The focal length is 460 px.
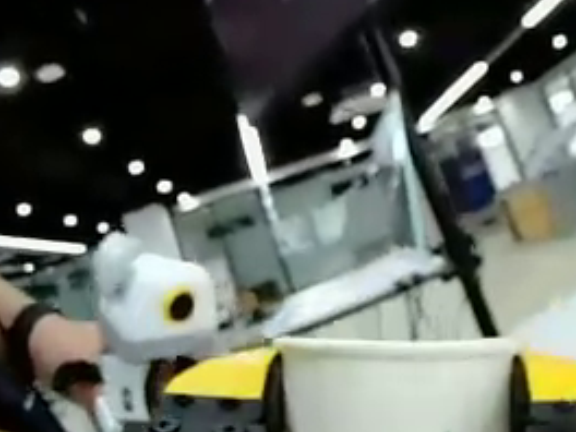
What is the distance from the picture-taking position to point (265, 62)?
854 millimetres

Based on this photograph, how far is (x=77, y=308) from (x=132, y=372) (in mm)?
6397

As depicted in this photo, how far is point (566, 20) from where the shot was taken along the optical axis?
4210 millimetres

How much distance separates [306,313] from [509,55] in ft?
16.477

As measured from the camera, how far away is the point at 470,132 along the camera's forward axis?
4912 millimetres

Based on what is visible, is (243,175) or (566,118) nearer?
(566,118)

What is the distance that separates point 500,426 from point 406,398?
0.086ft

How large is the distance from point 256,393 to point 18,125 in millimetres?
4320

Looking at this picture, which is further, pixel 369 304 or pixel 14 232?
pixel 14 232

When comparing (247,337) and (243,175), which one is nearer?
(247,337)

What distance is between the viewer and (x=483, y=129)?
4.844 m

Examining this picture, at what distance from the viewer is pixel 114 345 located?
292 mm

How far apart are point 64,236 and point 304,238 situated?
134.15 inches

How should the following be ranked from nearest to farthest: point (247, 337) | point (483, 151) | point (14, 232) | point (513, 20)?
point (247, 337) → point (513, 20) → point (483, 151) → point (14, 232)

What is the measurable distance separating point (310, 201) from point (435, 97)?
1.964 metres

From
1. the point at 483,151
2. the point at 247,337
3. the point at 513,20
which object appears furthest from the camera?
the point at 483,151

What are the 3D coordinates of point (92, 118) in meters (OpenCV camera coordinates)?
(-1.830, -0.812, 3.931)

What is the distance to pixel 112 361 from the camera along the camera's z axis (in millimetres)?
292

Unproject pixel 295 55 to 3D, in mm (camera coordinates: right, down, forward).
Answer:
(7, -275, 768)

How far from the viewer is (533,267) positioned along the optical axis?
4.036 metres

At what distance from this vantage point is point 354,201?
218.36 inches

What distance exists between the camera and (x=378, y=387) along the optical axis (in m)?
0.098

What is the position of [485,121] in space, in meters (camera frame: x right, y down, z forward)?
(2.222, -1.061, 4.817)
